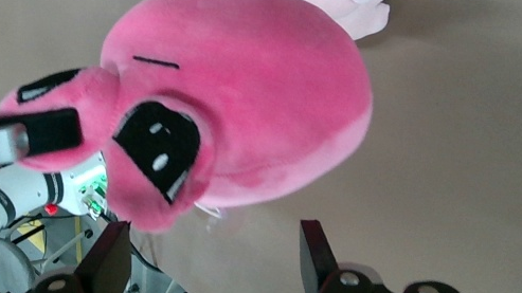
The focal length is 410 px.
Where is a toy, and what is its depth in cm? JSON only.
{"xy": [228, 95], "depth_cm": 19.6}
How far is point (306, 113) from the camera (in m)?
0.20
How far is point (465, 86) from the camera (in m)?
0.49
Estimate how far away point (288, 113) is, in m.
0.20
